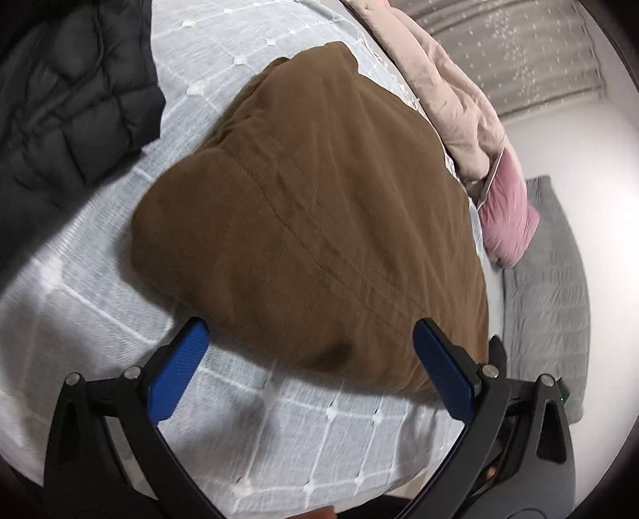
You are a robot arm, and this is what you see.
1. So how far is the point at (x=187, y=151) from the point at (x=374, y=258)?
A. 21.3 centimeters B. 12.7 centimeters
B. 12.7 centimeters
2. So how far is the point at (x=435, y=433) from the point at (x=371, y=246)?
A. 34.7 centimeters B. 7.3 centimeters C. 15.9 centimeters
A. 34.7 centimeters
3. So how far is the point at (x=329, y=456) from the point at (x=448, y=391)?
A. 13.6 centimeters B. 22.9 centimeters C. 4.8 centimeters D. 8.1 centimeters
A. 13.6 centimeters
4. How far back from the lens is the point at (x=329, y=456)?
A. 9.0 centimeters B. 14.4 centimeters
B. 14.4 centimeters
